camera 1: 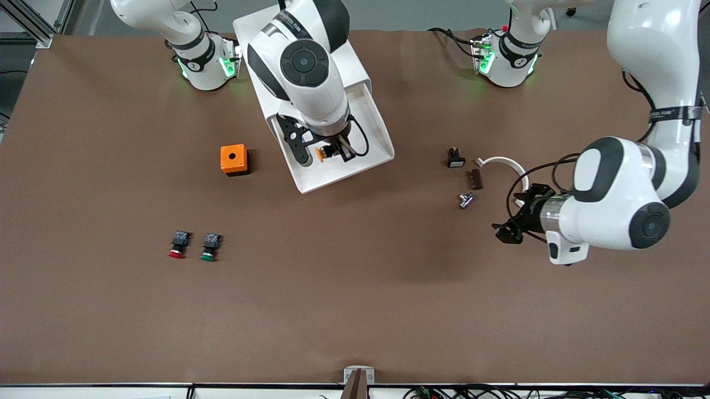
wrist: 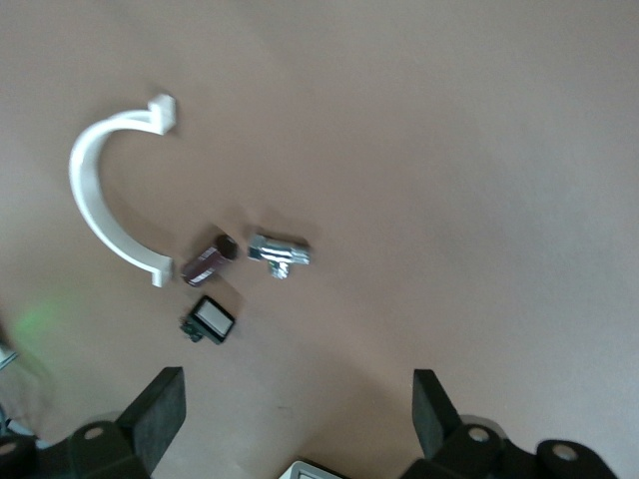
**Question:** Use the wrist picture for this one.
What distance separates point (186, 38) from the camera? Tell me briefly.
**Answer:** 30.1 cm from the camera.

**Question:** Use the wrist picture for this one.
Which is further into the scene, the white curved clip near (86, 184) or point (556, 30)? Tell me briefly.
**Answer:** The white curved clip near (86, 184) is farther.

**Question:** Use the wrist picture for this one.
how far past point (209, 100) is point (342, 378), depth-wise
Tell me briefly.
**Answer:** Depth difference is 15.1 cm.

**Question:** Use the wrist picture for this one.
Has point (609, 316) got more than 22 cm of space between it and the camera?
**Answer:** Yep

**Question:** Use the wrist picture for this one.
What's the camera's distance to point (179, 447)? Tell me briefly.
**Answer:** 63.1 cm or so.

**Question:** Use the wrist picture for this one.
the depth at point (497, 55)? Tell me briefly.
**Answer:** Roughly 27.1 cm from the viewpoint.

